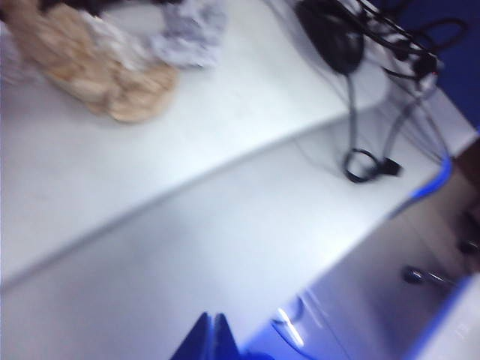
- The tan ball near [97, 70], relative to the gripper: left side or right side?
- Confirmed: left.
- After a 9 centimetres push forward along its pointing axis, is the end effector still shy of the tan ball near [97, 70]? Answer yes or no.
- Yes
